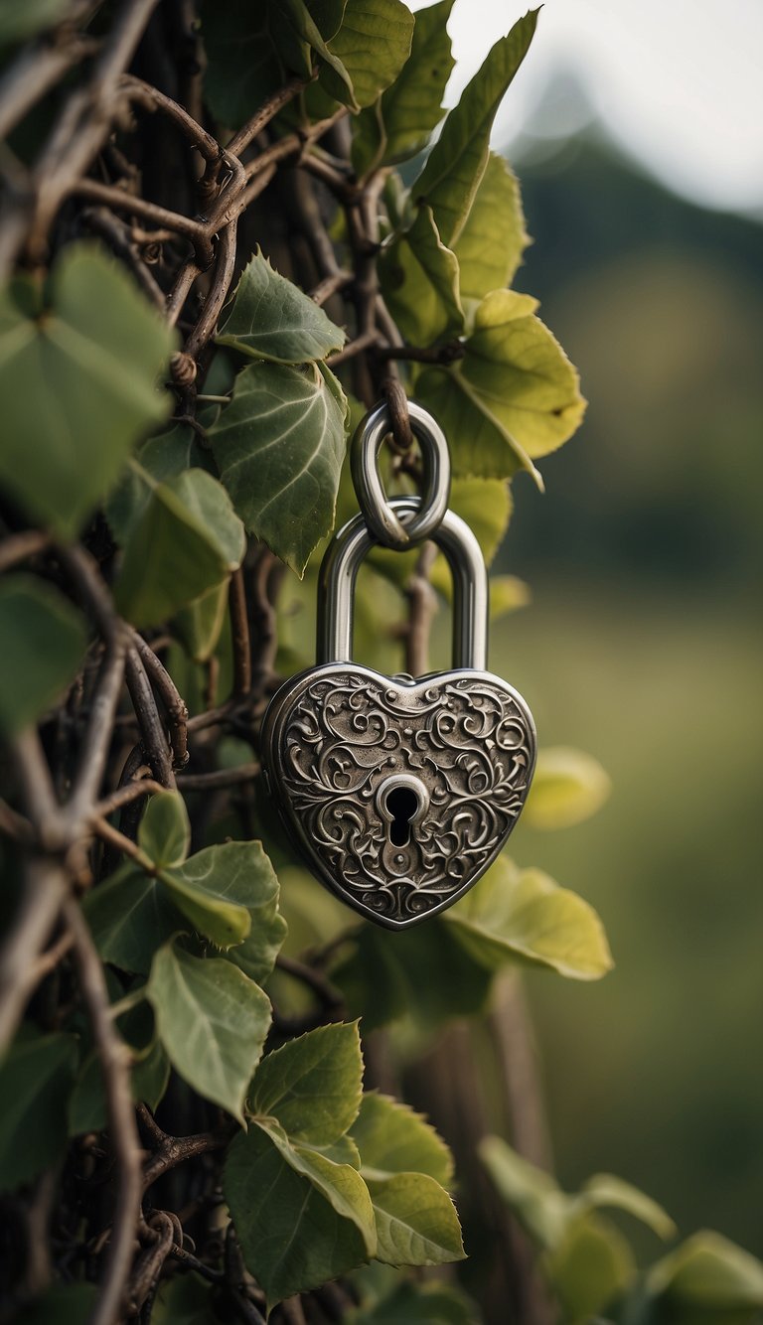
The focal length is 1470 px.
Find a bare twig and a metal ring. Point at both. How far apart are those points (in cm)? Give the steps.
Bare twig: at (149, 720), depth ≈ 22.8 cm
Metal ring: at (376, 488), depth ≈ 26.8 cm
Gap in the image plane ≈ 5.4 cm
Depth gap = 26.8 − 22.8 = 4.0 cm
Total distance = √(gap in the image plane² + depth gap²) = √(5.4² + 4.0²) = 6.7 cm
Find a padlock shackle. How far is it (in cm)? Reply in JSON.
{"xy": [348, 574], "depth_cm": 27.5}
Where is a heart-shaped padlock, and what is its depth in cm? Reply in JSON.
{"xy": [400, 745], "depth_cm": 27.0}
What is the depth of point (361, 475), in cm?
26.7
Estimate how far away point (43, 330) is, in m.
0.180
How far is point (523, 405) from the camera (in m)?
0.282
